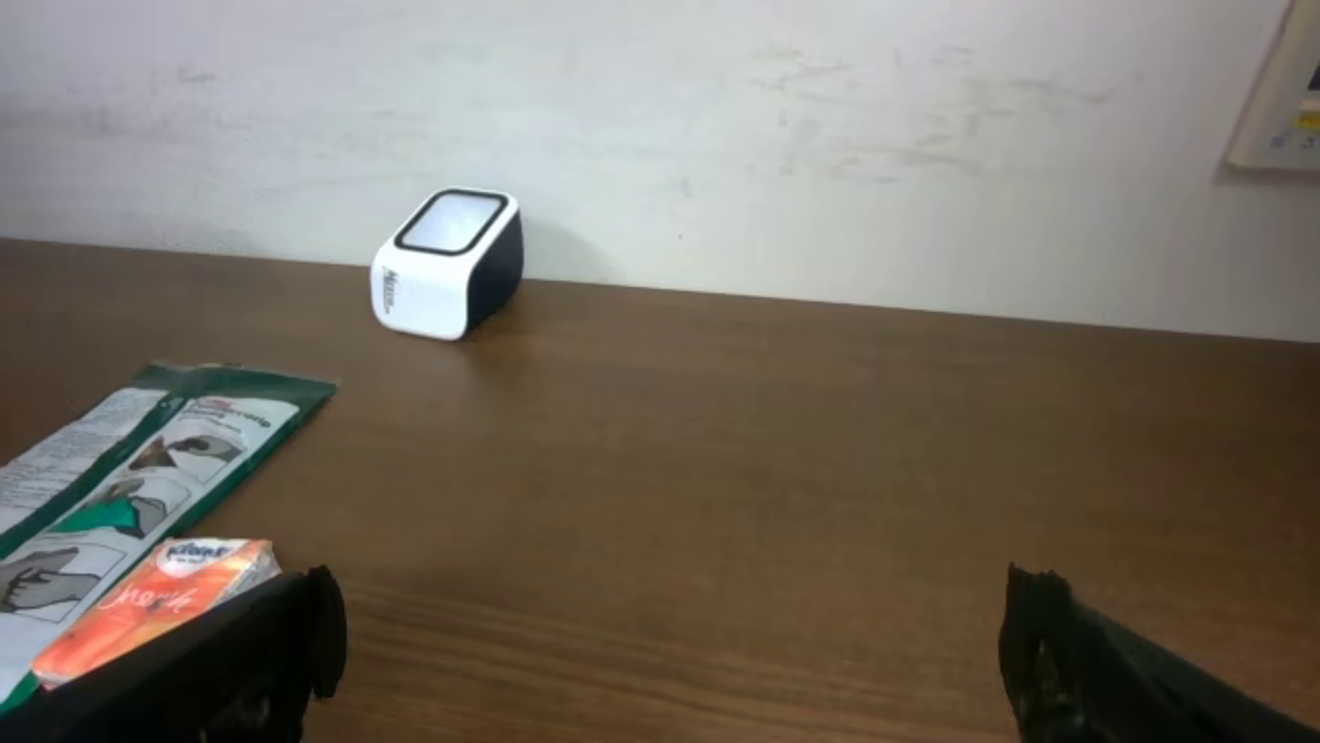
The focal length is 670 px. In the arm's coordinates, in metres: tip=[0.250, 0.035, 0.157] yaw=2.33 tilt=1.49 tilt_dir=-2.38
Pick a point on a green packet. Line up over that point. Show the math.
Green packet: pixel (221, 413)
Where the gripper would land: below the image
Offset right in the image: about -0.270 m
Offset up in the image: about 0.278 m
Image right, in the arm's axes = (cos(yaw), sin(yaw)) = (cos(2.33), sin(2.33)) = (-0.688, 0.725)
Image up, in the arm's axes = (-sin(yaw), cos(yaw)) = (-0.725, -0.688)
Move = offset right * image right + offset up * image up = -0.270 * (-0.688, 0.725) + 0.278 * (-0.725, -0.688) = (-0.016, -0.387) m
Target = tip + move = (0.250, 0.035) + (-0.016, -0.387) = (0.234, -0.352) m
Distance to move = sqrt((-0.016)^2 + (-0.387)^2) = 0.387 m
Already lined up (within 0.02 m)? 0.387 >= 0.02, so no
